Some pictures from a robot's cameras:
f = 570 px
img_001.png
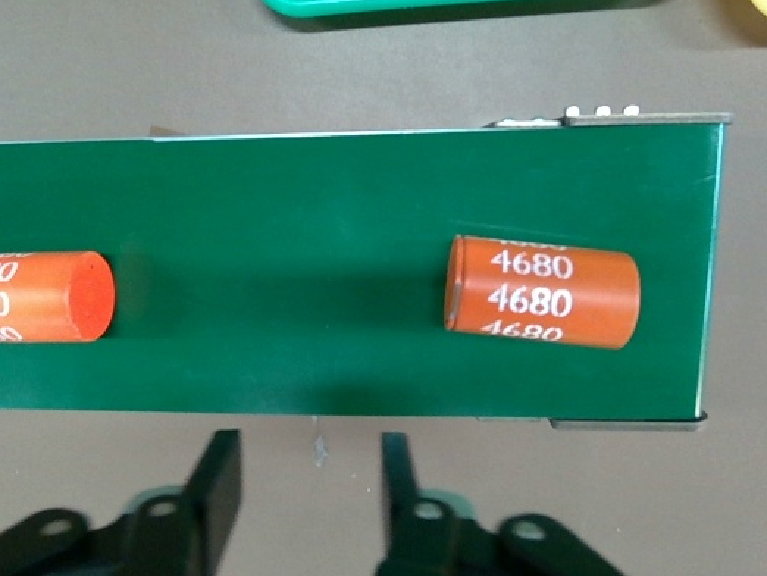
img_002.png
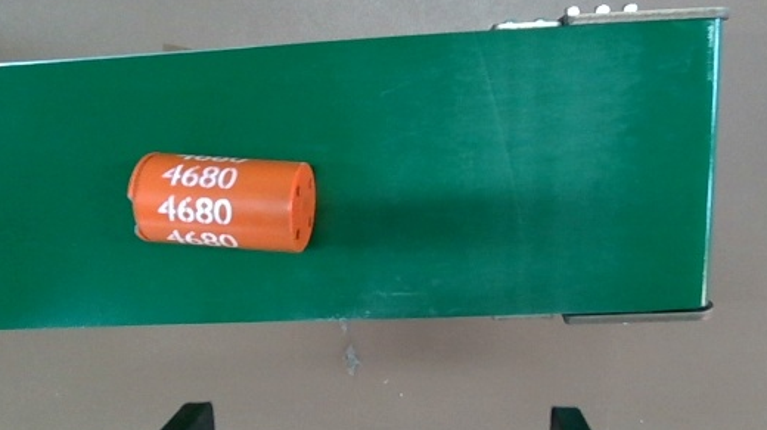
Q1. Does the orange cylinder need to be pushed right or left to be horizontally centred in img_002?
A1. right

